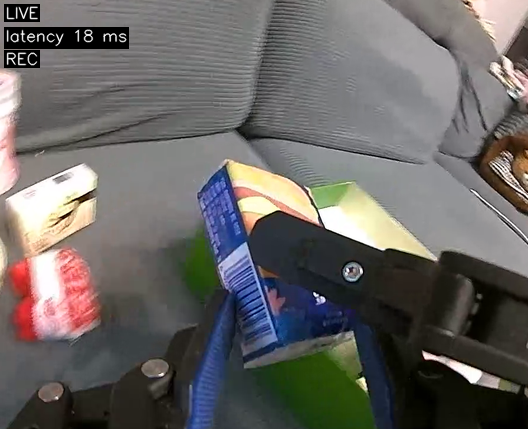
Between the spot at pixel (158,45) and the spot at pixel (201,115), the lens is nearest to the spot at pixel (158,45).
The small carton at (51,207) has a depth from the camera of 23.2 cm.
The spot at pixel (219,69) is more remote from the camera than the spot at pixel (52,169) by 10.3 cm.
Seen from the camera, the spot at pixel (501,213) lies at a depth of 86.3 cm.
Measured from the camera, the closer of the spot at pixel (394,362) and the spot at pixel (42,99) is the spot at pixel (394,362).
